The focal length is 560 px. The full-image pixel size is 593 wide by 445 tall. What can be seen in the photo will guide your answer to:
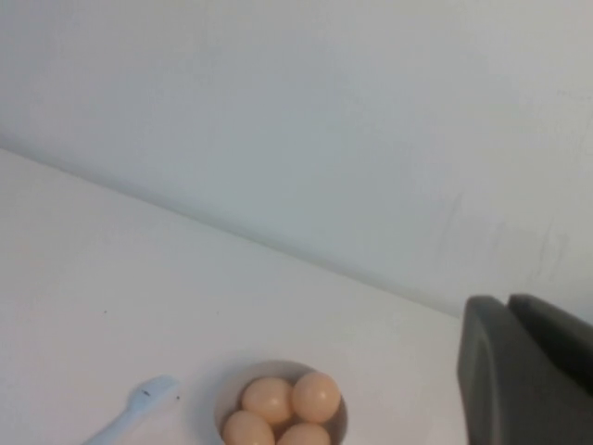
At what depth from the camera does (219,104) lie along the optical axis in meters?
0.701

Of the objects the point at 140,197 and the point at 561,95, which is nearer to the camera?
the point at 561,95

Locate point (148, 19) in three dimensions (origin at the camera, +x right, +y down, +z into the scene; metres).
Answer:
(-0.168, -0.252, 0.678)

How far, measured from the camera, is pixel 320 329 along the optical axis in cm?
65.3

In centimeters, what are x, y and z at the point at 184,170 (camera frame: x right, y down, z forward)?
(-14.6, -8.2, 78.4)

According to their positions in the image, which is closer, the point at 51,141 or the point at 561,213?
the point at 561,213

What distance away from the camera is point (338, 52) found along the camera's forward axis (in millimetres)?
606

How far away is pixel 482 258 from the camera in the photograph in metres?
0.665

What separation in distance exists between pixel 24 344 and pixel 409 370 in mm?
413

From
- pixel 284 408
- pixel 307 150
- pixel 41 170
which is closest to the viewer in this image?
pixel 284 408

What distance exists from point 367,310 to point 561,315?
594 mm

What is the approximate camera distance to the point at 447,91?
58.2cm

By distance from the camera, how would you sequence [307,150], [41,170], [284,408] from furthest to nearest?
[41,170] → [307,150] → [284,408]

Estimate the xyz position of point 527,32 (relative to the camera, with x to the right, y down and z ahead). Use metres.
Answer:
(0.221, -0.182, 0.523)

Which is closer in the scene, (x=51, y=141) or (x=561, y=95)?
(x=561, y=95)

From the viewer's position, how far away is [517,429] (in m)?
0.066

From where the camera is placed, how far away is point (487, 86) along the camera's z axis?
1.849 ft

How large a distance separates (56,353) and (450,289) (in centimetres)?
46.2

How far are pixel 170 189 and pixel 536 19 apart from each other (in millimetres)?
517

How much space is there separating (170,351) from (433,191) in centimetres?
34.5

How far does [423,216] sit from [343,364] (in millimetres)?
201

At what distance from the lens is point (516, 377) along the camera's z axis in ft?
0.264

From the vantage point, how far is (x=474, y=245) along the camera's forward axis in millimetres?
661
